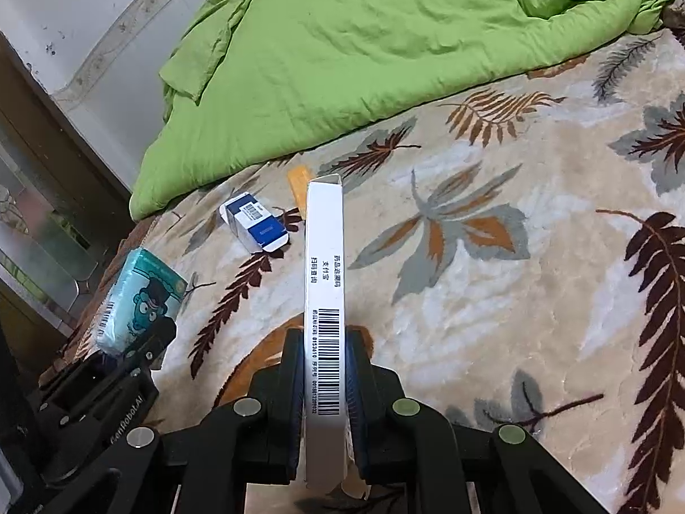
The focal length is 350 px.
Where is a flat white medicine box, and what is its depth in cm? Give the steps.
Pixel: (323, 311)
Edges: (303, 333), (345, 333)
Apparent span = 345 - 303 = 42 px
Real span ~ 1.4 cm
Distance = focal length * real span / apparent span = 350 * 1.4 / 42 = 11.7 cm
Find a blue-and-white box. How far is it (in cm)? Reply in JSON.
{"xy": [254, 228], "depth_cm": 37.4}
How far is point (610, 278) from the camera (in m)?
0.154
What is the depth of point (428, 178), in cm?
32.6
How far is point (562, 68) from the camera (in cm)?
34.0
